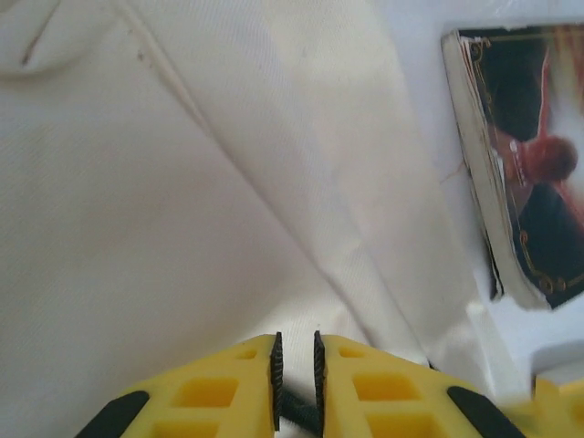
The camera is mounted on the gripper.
<question>depth of pixel column 234, row 322
Use metres.</question>
<answer>Around 0.122 metres.</answer>
<question>Report the point-to-point distance between pixel column 414, row 94 and pixel column 234, row 322. Use metres.</question>
<answer>Around 0.133 metres.</answer>
<question>Give me the depth of pixel column 232, row 71. Use metres.</question>
<answer>Around 0.128 metres.</answer>
<question>Tell me the distance from the camera to pixel column 330, row 82. Use metres.</question>
<answer>Around 0.153 metres.</answer>
<question>Pixel column 359, row 140 — depth (metres)?</question>
<answer>Around 0.159 metres.</answer>
